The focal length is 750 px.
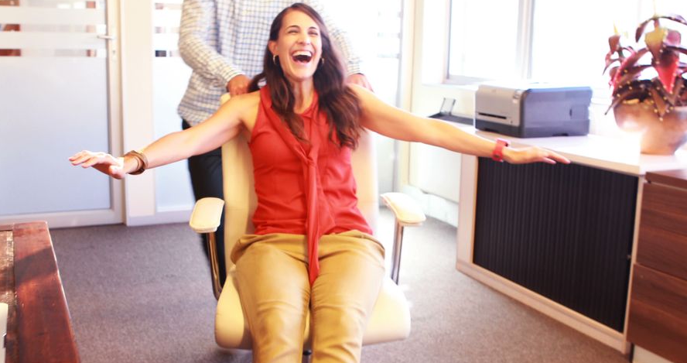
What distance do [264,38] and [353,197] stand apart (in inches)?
31.1

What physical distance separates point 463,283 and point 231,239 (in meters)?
1.68

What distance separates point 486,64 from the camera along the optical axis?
461 cm

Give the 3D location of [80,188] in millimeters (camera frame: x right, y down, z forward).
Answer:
(-1600, 42, 4526)

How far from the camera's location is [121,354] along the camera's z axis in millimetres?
2718

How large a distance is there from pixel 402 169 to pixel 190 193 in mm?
1419

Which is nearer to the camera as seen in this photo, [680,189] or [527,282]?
[680,189]

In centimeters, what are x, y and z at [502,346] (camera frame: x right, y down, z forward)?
(60, 62, 285)

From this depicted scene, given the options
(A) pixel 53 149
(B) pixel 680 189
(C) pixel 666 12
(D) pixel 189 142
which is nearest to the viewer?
(D) pixel 189 142

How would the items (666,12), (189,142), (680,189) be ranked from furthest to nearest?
(666,12) > (680,189) > (189,142)

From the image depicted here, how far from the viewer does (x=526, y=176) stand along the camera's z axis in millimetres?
3266

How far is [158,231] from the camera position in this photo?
445cm

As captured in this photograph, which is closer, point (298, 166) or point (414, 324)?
point (298, 166)

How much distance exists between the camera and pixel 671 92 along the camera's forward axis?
2703 millimetres

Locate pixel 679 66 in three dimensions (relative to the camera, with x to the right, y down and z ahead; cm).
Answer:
(122, -42, 274)

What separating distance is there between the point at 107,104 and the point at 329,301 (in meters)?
3.10

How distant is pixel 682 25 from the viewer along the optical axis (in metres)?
3.18

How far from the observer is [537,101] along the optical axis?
3228mm

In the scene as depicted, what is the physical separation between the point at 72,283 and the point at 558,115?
2346mm

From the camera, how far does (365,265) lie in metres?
1.94

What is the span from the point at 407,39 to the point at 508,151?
292 cm

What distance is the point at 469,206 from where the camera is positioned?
362cm
